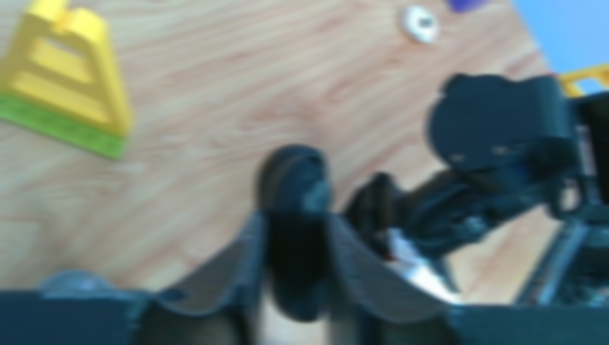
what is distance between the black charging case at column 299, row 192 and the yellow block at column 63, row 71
20.0cm.
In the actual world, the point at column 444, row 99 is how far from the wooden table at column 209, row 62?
25.1cm.
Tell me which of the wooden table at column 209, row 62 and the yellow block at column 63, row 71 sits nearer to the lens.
The yellow block.
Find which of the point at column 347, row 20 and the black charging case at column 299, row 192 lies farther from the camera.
The point at column 347, row 20.
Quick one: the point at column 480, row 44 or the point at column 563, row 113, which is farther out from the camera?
The point at column 480, row 44.
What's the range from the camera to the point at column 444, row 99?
22.7cm.
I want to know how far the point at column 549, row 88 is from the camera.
19.8cm.
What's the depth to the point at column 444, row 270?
29.8cm.
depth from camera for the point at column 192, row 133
36.3cm.
